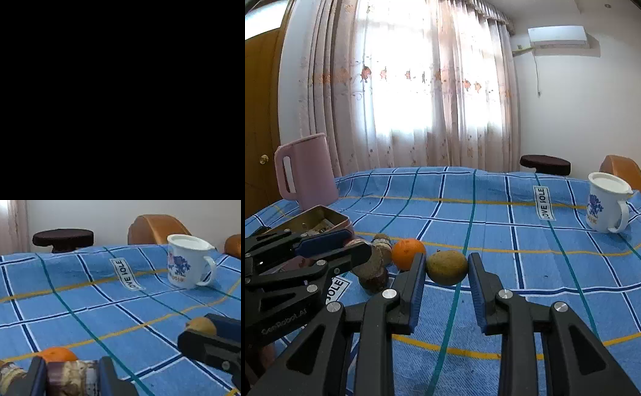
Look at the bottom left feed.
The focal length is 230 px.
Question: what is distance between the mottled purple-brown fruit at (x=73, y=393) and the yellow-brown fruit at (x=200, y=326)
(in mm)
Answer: 93 mm.

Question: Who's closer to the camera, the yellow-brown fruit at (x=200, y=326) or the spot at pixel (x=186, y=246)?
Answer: The yellow-brown fruit at (x=200, y=326).

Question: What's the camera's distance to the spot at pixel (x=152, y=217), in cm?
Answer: 155 cm.

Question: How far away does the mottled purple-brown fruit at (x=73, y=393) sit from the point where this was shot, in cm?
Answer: 11 cm.

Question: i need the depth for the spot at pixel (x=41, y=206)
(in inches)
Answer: 91 in.

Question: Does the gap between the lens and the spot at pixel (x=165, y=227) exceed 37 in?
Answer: Yes.

